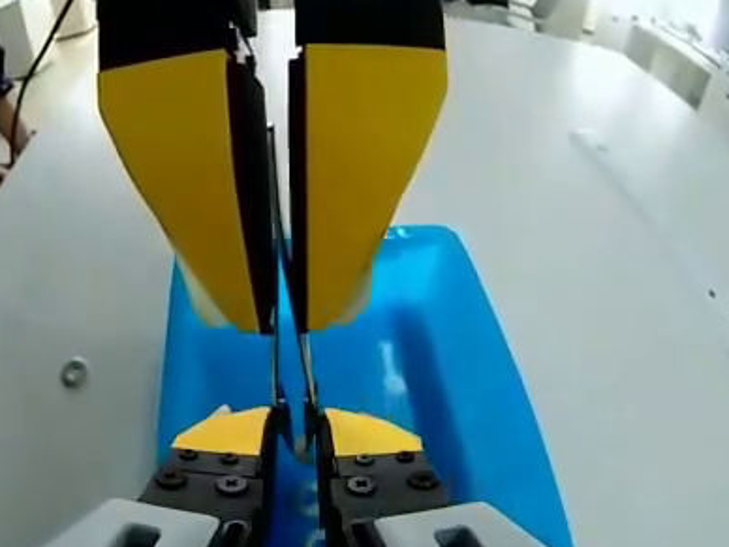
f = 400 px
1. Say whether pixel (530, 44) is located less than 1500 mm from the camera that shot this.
Yes
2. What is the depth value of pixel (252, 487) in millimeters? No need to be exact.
70 mm
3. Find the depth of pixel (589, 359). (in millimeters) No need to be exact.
200 mm
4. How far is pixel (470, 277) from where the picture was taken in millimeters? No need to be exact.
160 mm
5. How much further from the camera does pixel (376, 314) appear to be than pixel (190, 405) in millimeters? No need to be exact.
67 mm
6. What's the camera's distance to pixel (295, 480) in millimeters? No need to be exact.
144 mm
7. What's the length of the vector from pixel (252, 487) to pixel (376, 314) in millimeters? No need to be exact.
134 mm
